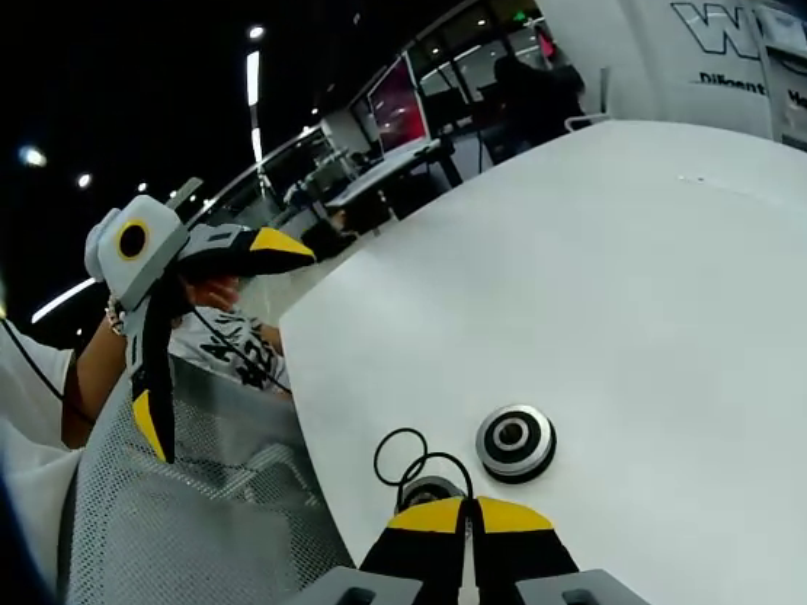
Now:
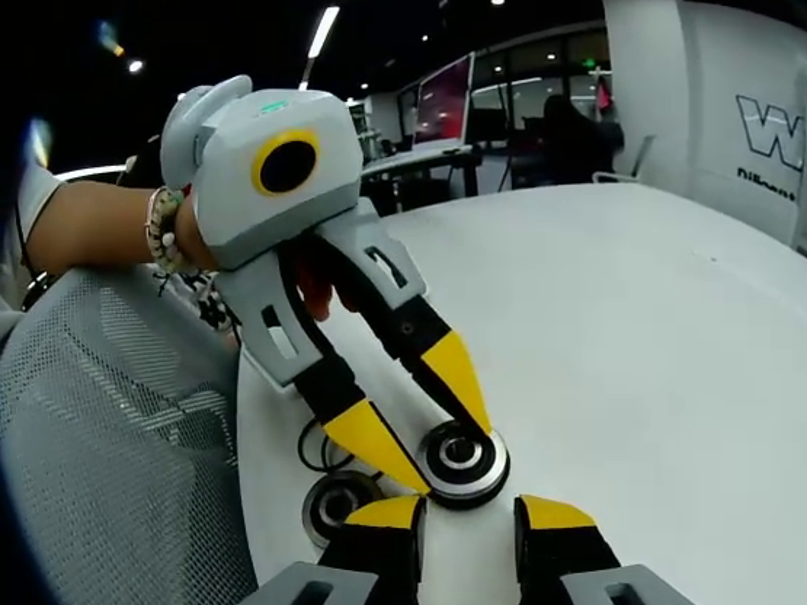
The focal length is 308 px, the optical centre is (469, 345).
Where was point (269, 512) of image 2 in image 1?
[364, 533]
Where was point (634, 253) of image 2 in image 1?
[624, 197]
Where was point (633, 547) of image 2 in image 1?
[678, 481]
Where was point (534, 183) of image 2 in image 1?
[511, 151]
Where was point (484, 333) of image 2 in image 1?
[506, 320]
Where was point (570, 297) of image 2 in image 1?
[574, 261]
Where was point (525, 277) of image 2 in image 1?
[528, 253]
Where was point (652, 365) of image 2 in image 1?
[663, 307]
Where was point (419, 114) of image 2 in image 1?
[377, 118]
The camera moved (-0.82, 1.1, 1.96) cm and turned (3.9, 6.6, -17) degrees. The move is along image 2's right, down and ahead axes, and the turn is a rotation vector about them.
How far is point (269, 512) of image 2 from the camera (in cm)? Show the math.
Match in image 1: (364, 533)
Lens distortion: too large to triangulate
Depth by eye ~ 12.3 cm
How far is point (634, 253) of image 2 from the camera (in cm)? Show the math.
Match in image 1: (624, 197)
Lens distortion: too large to triangulate
Depth by eye ~ 35.0 cm
